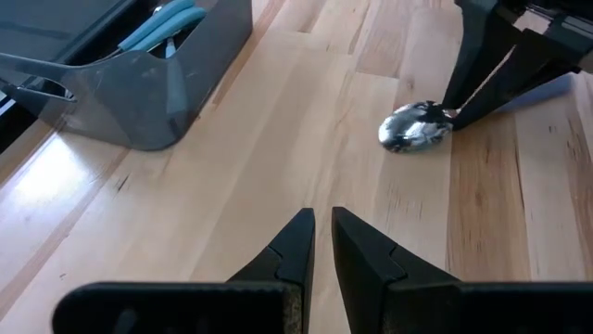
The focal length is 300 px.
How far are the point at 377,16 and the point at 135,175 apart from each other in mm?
269

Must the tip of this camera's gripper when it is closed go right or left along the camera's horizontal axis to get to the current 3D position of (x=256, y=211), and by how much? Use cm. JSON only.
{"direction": "left", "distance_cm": 3.7}

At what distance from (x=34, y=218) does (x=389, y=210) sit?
228 mm

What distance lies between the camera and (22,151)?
22.4 cm

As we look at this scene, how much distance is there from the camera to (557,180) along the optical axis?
0.191m

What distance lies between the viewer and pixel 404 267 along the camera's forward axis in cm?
6.3

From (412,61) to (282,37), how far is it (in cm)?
12.4

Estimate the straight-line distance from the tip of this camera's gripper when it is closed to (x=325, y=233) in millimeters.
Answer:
73

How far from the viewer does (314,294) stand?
0.160 metres

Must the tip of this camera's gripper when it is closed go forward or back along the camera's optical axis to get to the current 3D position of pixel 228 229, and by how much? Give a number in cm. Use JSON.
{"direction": "forward", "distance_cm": 7.4}

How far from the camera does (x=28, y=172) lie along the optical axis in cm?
21.3

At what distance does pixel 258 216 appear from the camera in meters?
0.187

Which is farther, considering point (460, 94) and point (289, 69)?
point (289, 69)

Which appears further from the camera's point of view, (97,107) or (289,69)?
(289,69)

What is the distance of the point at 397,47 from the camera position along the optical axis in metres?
0.274

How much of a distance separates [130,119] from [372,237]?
17.1cm

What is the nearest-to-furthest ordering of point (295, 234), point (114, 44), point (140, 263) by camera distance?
1. point (295, 234)
2. point (140, 263)
3. point (114, 44)

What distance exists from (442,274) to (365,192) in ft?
0.432

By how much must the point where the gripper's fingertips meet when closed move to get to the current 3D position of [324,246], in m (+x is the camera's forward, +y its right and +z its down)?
(0.066, 0.005, 0.026)

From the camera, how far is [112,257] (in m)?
0.176

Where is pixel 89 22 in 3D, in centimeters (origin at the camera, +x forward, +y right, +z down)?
(27.6, -19.4, -13.6)

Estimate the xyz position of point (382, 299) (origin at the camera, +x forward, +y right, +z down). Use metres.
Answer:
(0.062, 0.017, 0.027)

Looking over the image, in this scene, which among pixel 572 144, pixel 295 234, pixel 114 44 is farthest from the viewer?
pixel 114 44

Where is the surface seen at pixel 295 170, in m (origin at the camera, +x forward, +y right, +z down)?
(0.205, -0.002, 0.000)

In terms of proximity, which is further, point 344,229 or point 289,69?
point 289,69

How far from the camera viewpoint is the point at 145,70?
6.70 inches

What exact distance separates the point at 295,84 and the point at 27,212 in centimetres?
20.9
